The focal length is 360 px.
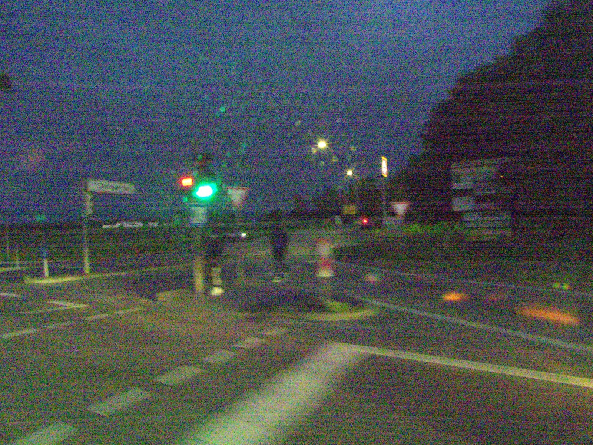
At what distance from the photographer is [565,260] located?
618 inches

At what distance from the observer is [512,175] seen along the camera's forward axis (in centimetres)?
2117

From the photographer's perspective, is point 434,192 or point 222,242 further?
point 434,192

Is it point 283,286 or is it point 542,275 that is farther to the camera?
point 542,275

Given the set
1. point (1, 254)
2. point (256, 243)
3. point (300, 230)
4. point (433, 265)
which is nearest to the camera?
point (433, 265)

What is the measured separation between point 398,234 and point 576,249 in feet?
36.2

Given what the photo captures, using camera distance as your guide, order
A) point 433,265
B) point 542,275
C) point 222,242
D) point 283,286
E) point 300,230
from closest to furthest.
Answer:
point 222,242, point 283,286, point 542,275, point 433,265, point 300,230

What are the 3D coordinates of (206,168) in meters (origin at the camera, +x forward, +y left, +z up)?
(9.28, 2.33, 1.33)

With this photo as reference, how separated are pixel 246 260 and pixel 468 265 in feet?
37.7

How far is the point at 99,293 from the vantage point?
10134 mm

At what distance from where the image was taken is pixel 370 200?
5227cm

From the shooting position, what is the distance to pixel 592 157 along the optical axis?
54.8ft

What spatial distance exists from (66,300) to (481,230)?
2235 cm

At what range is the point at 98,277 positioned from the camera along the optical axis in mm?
13695

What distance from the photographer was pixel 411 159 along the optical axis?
28485 mm

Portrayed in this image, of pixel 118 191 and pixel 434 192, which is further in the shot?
pixel 434 192

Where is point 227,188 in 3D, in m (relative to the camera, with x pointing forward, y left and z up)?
(10.99, 2.10, 1.00)

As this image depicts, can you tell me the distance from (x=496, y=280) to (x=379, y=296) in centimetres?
455

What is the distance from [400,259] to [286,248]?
8297mm

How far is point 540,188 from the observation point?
1910cm

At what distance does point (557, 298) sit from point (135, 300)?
32.6 ft

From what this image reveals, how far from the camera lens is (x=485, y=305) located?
306 inches

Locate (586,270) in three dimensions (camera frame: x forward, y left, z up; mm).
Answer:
(12461, -9566, -1542)
